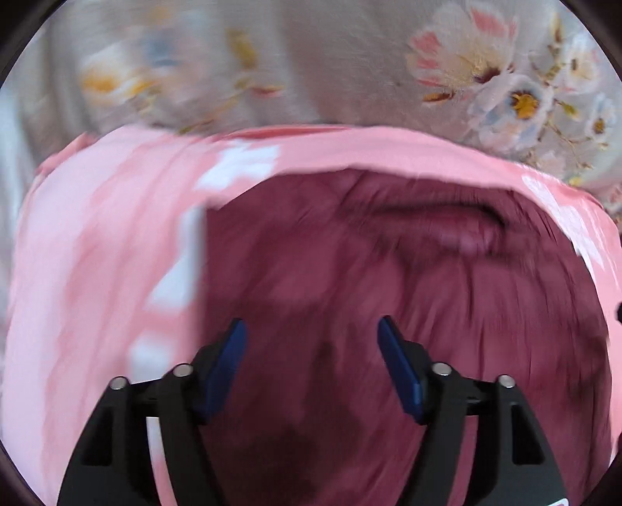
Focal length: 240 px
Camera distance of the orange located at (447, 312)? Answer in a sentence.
I can't find the orange in this picture.
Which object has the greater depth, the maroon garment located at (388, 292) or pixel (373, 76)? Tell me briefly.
Pixel (373, 76), I'd say.
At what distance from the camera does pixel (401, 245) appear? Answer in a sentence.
Pixel (401, 245) sits about 20.4 centimeters away.
